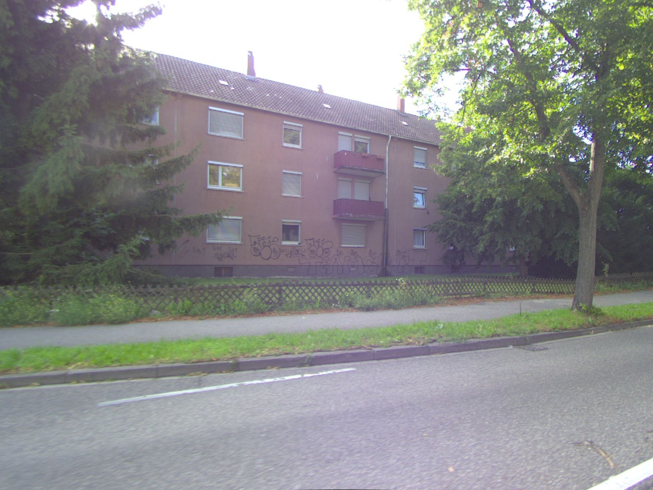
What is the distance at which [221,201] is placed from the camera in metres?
21.8

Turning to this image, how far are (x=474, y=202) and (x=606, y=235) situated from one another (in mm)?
7502

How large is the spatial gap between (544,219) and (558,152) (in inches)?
572

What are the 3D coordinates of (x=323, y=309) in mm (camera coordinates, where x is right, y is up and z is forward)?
(-78, -1521, 9899)

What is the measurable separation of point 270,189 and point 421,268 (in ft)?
40.3

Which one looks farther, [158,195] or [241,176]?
[241,176]

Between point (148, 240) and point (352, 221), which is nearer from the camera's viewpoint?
point (148, 240)

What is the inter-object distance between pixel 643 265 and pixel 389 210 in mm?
14802

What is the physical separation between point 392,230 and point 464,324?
1984cm

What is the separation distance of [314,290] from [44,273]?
684 centimetres

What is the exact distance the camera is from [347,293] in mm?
10695

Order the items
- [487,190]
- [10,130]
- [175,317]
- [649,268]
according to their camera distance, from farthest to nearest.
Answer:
[649,268]
[10,130]
[487,190]
[175,317]

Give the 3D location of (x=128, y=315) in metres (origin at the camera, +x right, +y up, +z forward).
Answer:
(-4.04, -1.38, 8.45)

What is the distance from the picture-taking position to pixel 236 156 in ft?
72.8

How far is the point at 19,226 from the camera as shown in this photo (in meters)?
11.4

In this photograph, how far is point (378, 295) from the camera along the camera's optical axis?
429 inches

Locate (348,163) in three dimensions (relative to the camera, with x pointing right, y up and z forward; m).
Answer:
(1.33, 4.72, 24.25)

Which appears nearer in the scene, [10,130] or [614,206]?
[10,130]

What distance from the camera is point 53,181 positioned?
30.7 ft

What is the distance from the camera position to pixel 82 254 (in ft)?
37.9

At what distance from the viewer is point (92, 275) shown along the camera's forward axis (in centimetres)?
971

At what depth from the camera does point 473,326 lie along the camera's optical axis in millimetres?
7447

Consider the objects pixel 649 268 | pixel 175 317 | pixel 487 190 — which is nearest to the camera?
pixel 175 317
